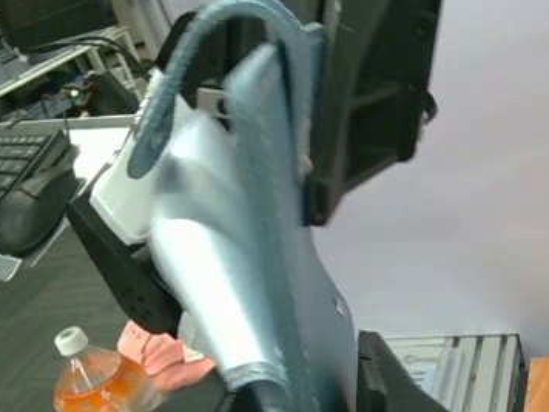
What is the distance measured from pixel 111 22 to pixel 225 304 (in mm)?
519

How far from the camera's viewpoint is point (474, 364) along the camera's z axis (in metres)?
0.752

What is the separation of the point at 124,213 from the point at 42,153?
0.726 feet

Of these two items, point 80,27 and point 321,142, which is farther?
point 80,27

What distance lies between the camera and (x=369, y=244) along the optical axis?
788 millimetres

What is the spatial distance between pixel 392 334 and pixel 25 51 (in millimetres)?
550

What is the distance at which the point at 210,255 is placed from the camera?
122 millimetres

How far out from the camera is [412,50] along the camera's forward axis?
0.214 m

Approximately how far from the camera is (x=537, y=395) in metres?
0.676

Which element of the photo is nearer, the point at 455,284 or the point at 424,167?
the point at 424,167

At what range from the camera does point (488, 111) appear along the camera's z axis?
65.4 centimetres

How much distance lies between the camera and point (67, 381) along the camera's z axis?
0.735 m

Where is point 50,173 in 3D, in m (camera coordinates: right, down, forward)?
(-0.200, -0.028, 0.624)

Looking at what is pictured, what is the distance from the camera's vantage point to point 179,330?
53.9cm

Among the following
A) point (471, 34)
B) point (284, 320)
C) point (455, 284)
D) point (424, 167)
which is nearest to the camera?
point (284, 320)

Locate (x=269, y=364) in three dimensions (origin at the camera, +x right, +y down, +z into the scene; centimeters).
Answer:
(-0.1, 2.8, 11.5)

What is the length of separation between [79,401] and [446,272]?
1.429ft

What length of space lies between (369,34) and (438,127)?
1.714 ft

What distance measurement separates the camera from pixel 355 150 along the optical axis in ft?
0.700

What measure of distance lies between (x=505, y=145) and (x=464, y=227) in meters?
0.109

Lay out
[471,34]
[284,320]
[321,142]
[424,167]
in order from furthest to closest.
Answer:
[424,167]
[471,34]
[321,142]
[284,320]

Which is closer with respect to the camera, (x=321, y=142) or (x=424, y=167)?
(x=321, y=142)

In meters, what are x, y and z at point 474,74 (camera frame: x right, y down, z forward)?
(0.195, -0.127, 0.641)
